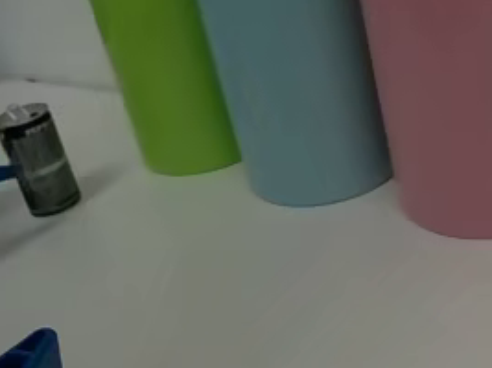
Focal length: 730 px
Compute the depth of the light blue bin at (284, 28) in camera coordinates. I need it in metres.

0.531 m

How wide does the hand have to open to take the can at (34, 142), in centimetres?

4.7 cm

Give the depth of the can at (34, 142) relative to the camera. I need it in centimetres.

65.7 cm

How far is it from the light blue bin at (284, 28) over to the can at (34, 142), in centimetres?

27.9 cm

